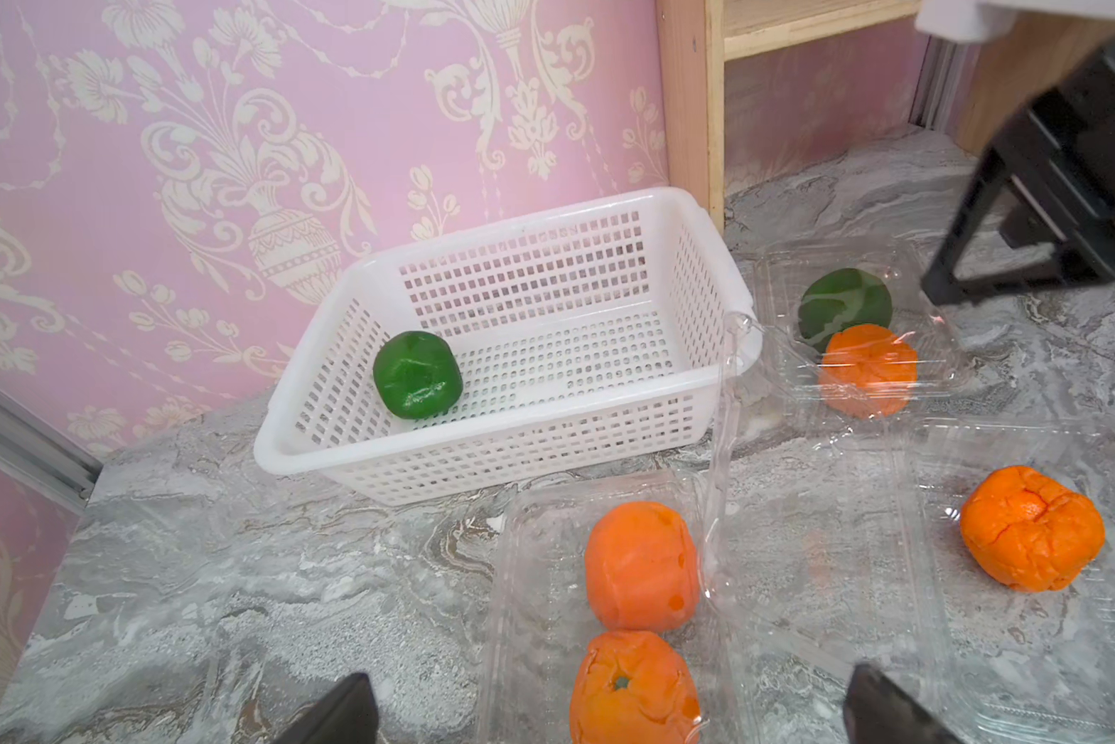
Suppose the bright orange at 1032,528 and the container at 577,300 traded containers that were each made to measure. Which would end up not fitting, the bright orange at 1032,528 or the container at 577,300? -> the container
If this photo were cut into a left photo and a right photo, which one, left or right, would the bright orange at 1032,528 mostly be missing from? -> left
Suppose the length of the bright orange at 1032,528 minus the length of the container at 577,300 came out above zero. Must something have gone wrong? -> yes
If the camera swivels sideways, in which direction, left or right, does the bright orange at 1032,528 get centred before it is lost? -> right
